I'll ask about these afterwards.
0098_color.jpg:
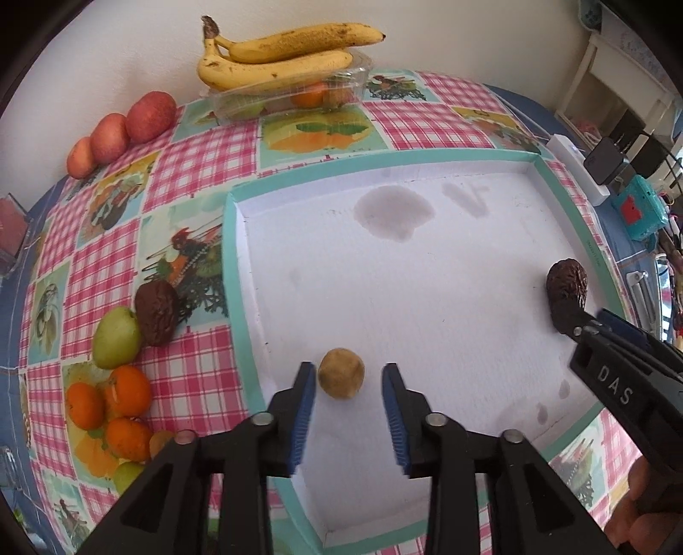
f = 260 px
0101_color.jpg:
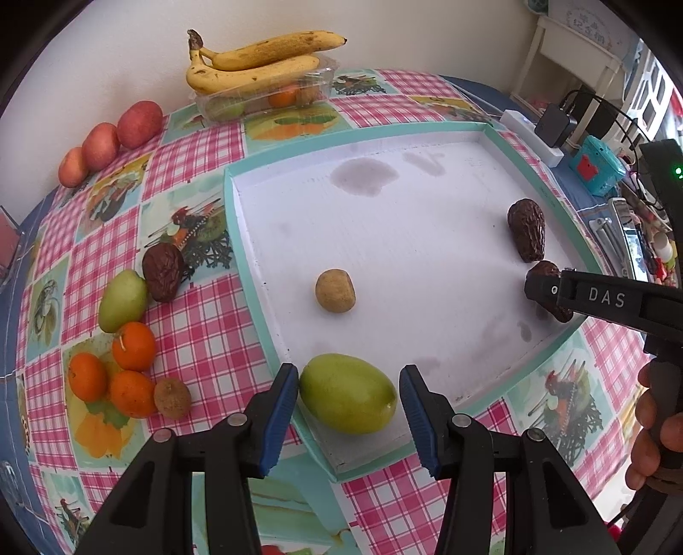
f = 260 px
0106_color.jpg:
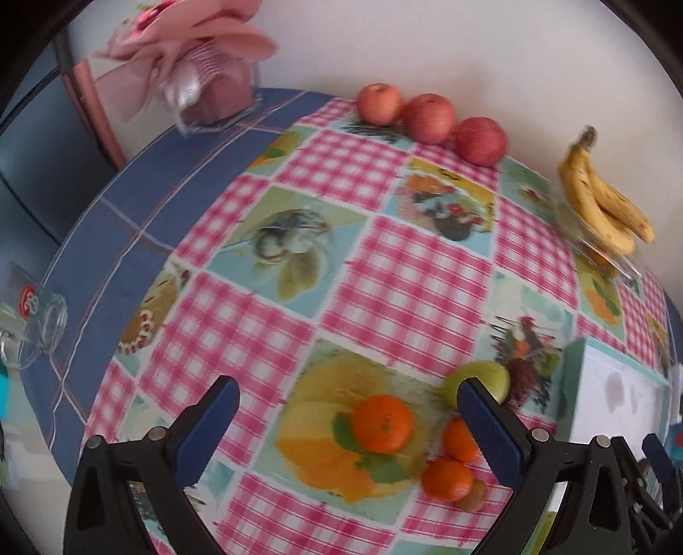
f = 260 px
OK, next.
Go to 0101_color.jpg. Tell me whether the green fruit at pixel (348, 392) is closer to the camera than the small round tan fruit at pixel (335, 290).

Yes.

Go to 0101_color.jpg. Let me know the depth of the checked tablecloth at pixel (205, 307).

Estimated at 6.5 inches.

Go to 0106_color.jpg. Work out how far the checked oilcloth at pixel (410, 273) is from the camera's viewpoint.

Around 8.6 inches.

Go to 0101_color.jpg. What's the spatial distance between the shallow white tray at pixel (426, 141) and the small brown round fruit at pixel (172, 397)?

Just about 12.3 inches.

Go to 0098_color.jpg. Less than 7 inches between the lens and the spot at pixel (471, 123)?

No.

